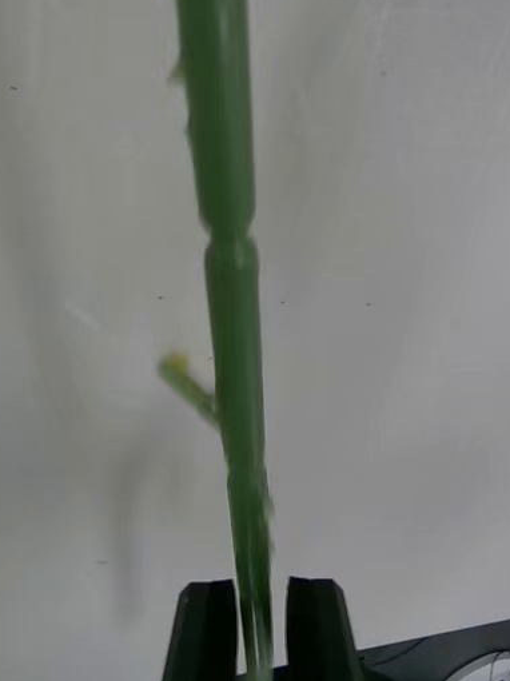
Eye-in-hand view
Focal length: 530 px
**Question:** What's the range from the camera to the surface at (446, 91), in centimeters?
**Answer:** It's roughly 10 centimeters from the lens.

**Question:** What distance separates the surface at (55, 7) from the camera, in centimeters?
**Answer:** 8 centimeters.

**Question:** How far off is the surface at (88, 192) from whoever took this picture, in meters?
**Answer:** 0.09 meters, roughly.

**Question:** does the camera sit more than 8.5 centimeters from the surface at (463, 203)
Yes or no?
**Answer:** Yes.

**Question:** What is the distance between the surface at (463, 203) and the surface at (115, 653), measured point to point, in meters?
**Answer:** Close to 0.19 meters.

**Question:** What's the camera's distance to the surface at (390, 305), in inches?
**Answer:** That's 5 inches.

